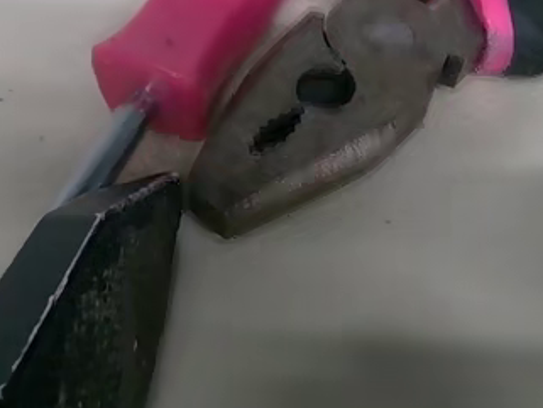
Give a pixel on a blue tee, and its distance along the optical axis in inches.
I don't see the blue tee anywhere in the frame.
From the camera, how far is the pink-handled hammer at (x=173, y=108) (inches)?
This image doesn't seem to have a pink-handled hammer in it.
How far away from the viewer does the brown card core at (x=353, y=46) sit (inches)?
I can't tell, because I don't see any brown card core.
